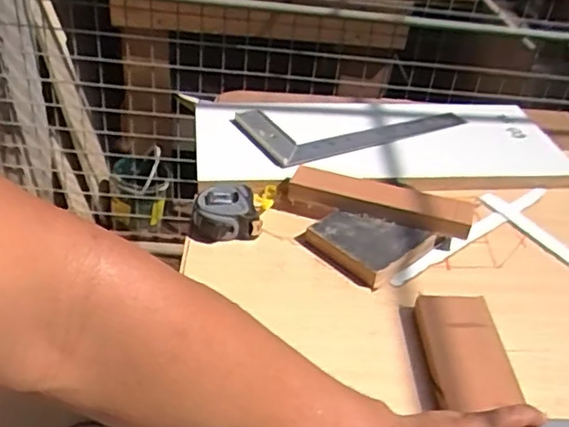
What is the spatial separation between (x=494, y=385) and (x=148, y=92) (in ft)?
4.267

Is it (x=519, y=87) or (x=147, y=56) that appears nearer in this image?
(x=519, y=87)

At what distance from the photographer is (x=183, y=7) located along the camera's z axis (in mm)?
1485

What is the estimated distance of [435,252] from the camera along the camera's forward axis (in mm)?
647

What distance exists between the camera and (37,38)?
172.9 centimetres

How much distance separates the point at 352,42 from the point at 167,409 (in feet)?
5.054

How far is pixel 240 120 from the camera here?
33.19 inches

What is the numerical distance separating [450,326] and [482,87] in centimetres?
105.0

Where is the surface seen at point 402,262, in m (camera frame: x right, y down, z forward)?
(0.122, 0.050, 0.612)

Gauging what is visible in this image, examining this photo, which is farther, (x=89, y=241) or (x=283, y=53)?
(x=283, y=53)

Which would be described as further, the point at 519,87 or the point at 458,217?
the point at 519,87

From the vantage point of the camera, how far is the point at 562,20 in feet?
4.142

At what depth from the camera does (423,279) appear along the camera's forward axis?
24.35 inches

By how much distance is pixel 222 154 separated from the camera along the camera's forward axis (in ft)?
3.120

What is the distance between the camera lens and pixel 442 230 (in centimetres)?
64.1

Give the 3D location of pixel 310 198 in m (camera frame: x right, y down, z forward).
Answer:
(0.030, -0.017, 0.683)

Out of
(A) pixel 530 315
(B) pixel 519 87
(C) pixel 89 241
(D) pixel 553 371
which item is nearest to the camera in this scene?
(C) pixel 89 241

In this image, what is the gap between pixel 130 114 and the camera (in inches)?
62.57

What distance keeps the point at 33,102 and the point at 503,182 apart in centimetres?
139.1

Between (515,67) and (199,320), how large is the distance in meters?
1.255

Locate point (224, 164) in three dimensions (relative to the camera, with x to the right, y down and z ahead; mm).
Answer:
(-96, -78, 965)

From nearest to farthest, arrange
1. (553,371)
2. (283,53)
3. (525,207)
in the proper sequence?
(553,371), (525,207), (283,53)

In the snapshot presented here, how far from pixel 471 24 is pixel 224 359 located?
1187 millimetres
